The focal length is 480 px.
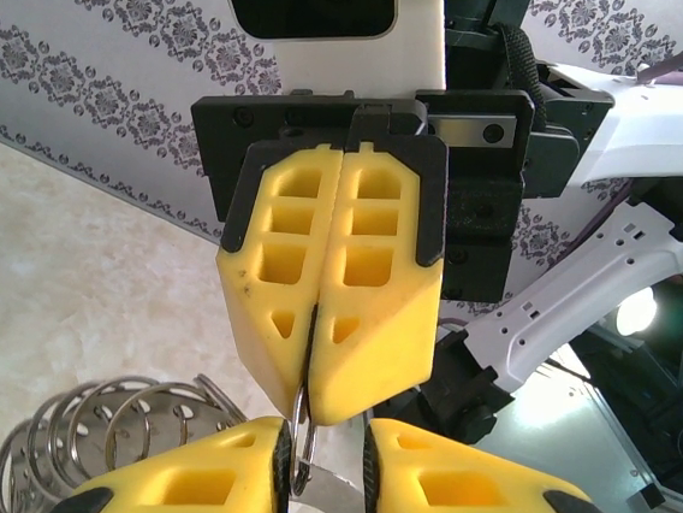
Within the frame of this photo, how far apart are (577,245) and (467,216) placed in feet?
2.291

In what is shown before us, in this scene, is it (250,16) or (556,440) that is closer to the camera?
(250,16)

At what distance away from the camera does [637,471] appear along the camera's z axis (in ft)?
2.540

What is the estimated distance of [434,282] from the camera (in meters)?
0.099

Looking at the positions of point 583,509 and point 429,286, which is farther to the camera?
point 429,286

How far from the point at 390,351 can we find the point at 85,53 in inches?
25.94

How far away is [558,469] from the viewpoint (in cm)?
65.2

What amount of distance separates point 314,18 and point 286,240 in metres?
0.065

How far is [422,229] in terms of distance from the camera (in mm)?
106

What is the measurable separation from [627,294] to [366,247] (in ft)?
1.286

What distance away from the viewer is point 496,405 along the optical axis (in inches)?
17.42

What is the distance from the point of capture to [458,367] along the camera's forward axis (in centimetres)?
45.3

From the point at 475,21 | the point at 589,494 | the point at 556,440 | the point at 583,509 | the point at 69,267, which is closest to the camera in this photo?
the point at 583,509

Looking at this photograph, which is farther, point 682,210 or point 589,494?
point 589,494

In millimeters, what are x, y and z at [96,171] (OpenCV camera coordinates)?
(-354, -123, 671)

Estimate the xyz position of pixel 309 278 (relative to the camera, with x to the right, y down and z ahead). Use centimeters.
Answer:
(-0.7, 0.5, 10.2)

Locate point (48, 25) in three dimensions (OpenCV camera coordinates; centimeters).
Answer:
(-36.3, -28.6, 57.4)

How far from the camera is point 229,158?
0.152 meters

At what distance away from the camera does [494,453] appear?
0.600 meters

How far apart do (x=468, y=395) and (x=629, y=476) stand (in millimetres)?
512

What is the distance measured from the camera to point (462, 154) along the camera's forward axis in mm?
150

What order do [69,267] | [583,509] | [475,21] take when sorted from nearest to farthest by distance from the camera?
[583,509] → [475,21] → [69,267]

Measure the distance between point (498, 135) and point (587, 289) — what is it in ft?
1.063
